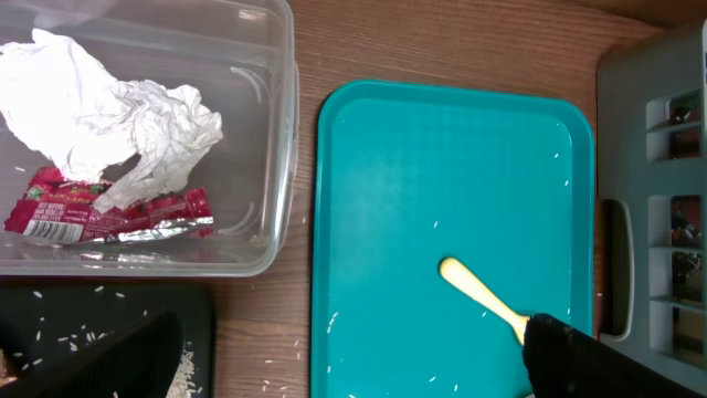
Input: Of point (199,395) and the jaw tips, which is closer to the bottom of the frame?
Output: point (199,395)
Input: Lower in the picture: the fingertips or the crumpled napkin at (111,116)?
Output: the fingertips
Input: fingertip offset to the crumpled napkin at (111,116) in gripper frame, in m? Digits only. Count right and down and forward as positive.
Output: [-0.185, -0.010, 0.199]
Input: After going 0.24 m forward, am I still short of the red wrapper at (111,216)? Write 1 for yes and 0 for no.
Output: 0
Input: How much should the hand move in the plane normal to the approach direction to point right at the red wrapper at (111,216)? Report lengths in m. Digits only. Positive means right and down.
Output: [-0.182, 0.055]
